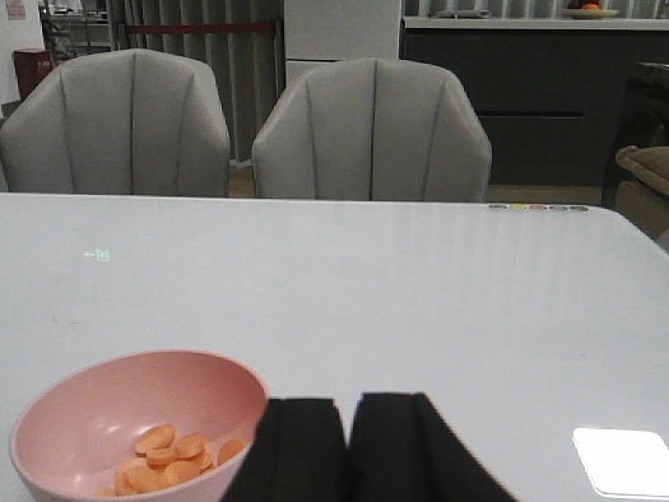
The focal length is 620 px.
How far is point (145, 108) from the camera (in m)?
1.286
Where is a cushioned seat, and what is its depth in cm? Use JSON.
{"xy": [120, 121], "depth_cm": 129.5}
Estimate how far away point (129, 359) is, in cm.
40.2
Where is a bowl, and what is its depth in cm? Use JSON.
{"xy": [79, 430], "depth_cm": 37.7}
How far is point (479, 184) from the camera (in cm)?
116.2
